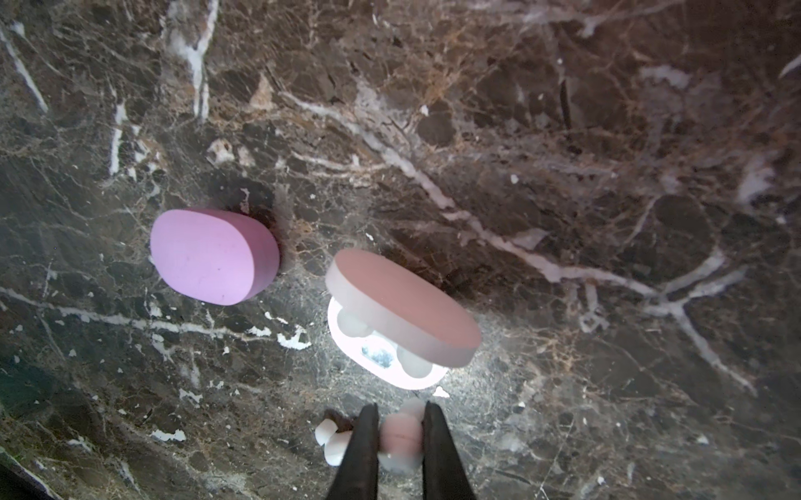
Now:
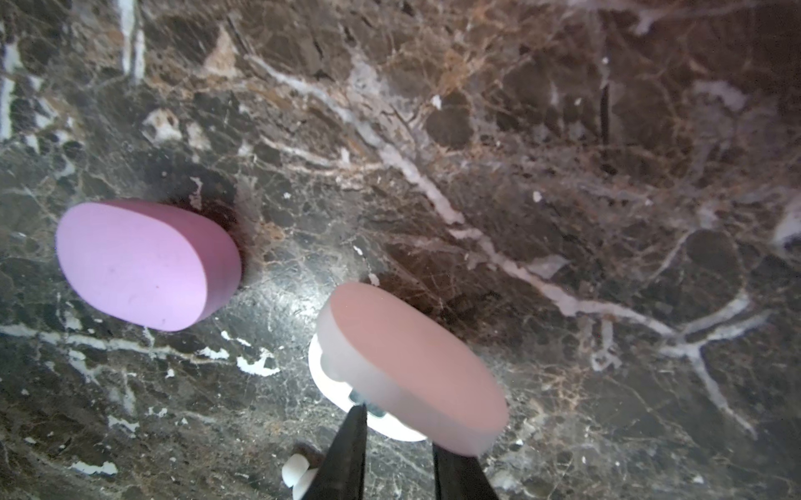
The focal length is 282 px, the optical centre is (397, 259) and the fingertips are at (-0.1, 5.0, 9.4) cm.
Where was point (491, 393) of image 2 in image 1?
[471, 331]
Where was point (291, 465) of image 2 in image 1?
[322, 426]
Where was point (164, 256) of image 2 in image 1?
[223, 245]
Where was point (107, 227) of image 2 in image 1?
[184, 225]
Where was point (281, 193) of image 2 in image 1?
[308, 195]
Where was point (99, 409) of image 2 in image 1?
[172, 383]
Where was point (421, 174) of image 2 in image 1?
[416, 169]
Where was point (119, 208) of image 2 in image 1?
[191, 211]
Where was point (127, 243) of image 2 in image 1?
[198, 236]
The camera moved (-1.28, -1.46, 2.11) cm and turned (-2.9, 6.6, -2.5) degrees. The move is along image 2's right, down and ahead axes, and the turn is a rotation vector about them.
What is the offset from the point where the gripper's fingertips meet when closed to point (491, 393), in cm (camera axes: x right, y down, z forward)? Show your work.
Match in image 1: (471, 331)
Lens distortion: small
With the camera's turn undone = (471, 331) rotated by (2.9, -6.6, 2.5) degrees = (434, 317)
Shift in y = 317 - 393 = -76 px
Pixels from centre = 317 - 259 = 58 px
Depth = (focal length * move down - pixels from centre * move ahead) / shift = (282 * (-1.46) - 58 * 2.11) / (-76) = (-411.72 - 122.38) / (-76) = -534.1 / (-76) = 7.0 cm
Right of the camera: about 2.4 cm
Down from the camera: about 3.1 cm
From the fingertips = (right, down, depth) - fingertips = (2.4, 3.1, 7.0) - (-0.1, 5.0, 9.4) = (2.5, -1.9, -2.4) cm
Between the fingers? no
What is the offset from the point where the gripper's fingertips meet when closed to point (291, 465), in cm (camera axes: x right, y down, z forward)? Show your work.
Match in image 1: (322, 426)
Lens distortion: small
With the camera's turn undone = (322, 426) rotated by (2.9, -6.6, 2.5) degrees = (282, 409)
Shift in y = 409 - 465 = -56 px
Pixels from centre = 409 - 259 = 150 px
Depth = (focal length * move down - pixels from centre * move ahead) / shift = (282 * (-1.46) - 150 * 2.11) / (-56) = (-411.72 - 316.5) / (-56) = -728.22 / (-56) = 13.0 cm
Right of the camera: about -4.9 cm
Down from the camera: about 8.9 cm
From the fingertips = (right, down, depth) - fingertips = (-4.9, 8.9, 13.0) - (-0.1, 5.0, 9.4) = (-4.8, 3.9, 3.6) cm
Between the fingers? no
